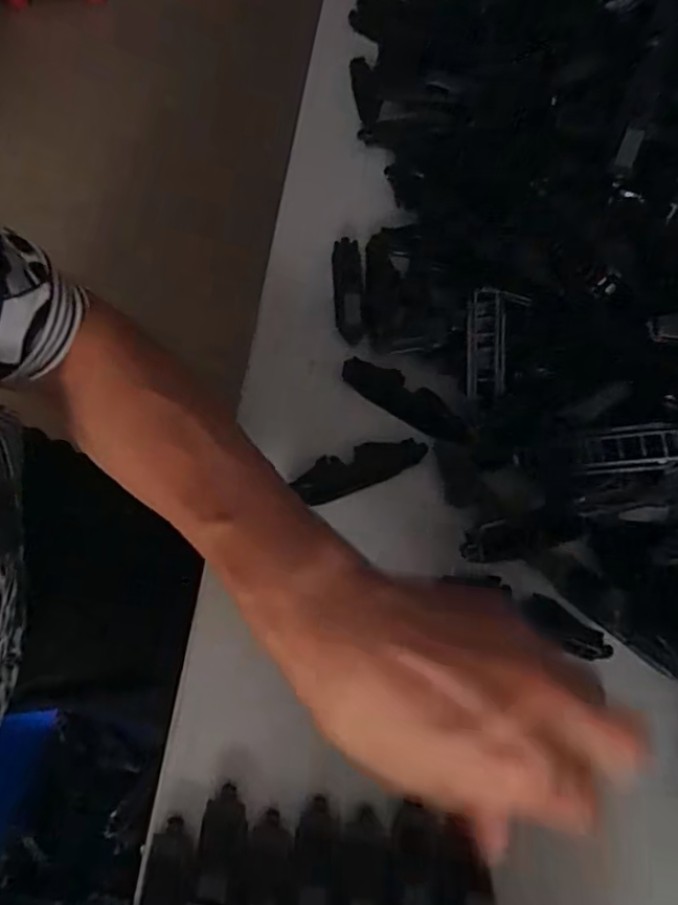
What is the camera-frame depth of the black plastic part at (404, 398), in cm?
35.8
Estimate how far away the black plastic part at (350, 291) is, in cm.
40.3
